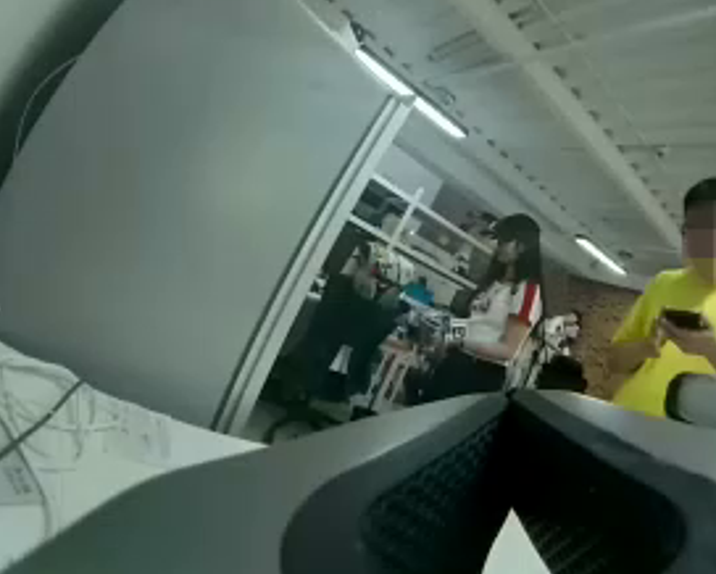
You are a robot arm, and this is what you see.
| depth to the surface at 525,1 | 182 cm |
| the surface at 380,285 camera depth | 225 cm |
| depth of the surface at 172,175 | 68 cm |
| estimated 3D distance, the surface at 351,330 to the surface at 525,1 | 219 cm |
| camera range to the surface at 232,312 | 82 cm |
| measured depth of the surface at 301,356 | 233 cm |
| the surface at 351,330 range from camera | 231 cm |
